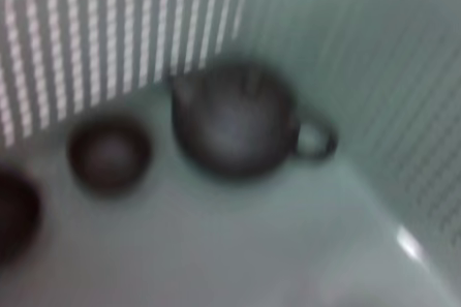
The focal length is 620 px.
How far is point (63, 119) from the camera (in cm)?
36.1
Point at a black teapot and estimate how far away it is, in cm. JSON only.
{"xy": [239, 122], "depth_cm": 36.5}
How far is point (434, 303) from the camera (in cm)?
38.0
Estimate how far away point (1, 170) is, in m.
0.347
